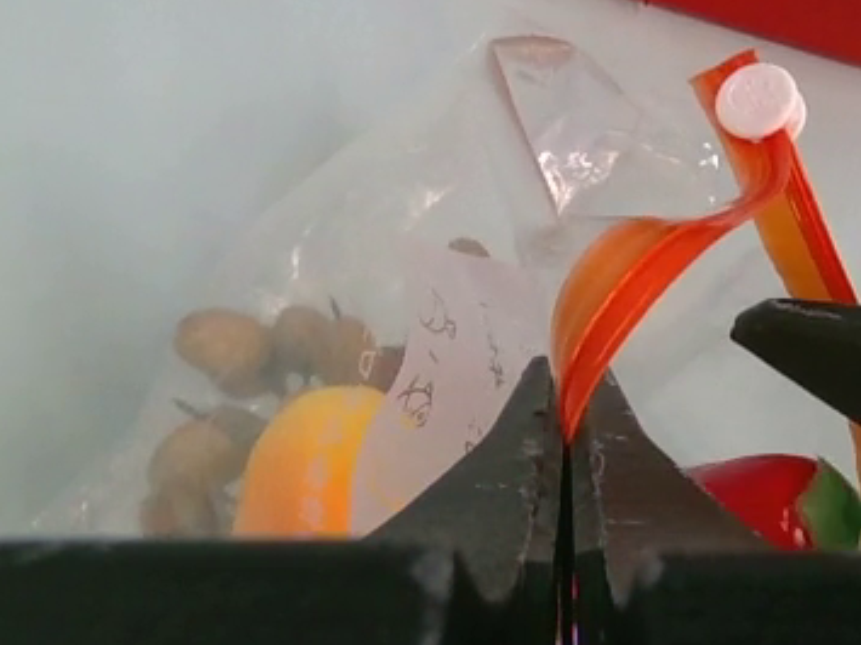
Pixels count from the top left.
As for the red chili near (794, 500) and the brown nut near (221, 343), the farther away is the brown nut.
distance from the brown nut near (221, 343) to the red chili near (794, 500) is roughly 0.217 metres
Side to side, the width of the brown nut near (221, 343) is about 0.035 metres.
